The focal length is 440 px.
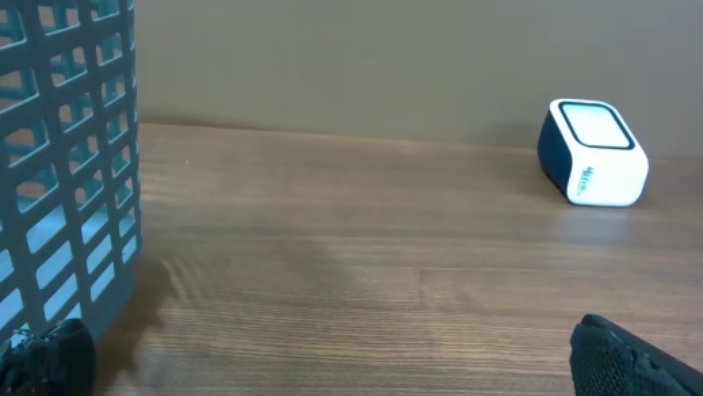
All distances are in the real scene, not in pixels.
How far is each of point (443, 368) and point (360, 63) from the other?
40.6 centimetres

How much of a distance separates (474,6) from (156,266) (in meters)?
0.47

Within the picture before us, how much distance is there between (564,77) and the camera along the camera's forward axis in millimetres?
586

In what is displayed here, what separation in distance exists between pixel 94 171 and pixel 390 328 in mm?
224

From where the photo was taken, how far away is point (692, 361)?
0.32m

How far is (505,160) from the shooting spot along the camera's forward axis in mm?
589

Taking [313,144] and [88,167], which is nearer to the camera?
[88,167]

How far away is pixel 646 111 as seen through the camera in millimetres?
608

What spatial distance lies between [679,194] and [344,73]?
447mm

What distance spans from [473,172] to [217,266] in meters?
0.34

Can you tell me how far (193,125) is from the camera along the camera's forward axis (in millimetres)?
627

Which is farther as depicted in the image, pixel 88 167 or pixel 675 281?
pixel 675 281

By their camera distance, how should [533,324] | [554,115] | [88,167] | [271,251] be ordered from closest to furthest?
[88,167], [533,324], [271,251], [554,115]

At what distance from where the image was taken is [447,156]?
589mm

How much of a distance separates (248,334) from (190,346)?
0.04 m

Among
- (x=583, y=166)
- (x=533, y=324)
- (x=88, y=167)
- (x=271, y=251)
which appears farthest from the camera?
(x=583, y=166)

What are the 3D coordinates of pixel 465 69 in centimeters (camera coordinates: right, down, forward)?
(15.1, -17.0, 58.2)

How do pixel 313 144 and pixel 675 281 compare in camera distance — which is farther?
pixel 313 144

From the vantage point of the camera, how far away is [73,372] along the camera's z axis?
0.287 feet

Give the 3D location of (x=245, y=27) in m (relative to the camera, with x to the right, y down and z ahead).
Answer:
(-0.136, -0.219, 0.555)

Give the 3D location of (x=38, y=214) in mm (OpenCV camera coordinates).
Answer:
(-147, 8, 203)

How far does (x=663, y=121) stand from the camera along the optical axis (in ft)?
2.02

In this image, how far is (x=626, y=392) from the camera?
8.0cm
